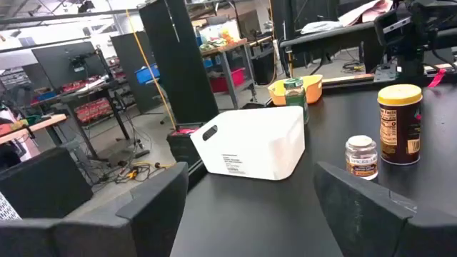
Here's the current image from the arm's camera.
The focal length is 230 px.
Tool tip moves 30 cm along its heading. Still short of the white bin at (254, 147) afterwards? Answer: no
left or right for the white bin at (254, 147) Answer: right
How far does the arm still need to advance before the fingertips are even with the small jar at (360, 145)? No need to be exact. Answer: 19 cm
To center the gripper on the small jar at (360, 145), go left or right? Answer: right
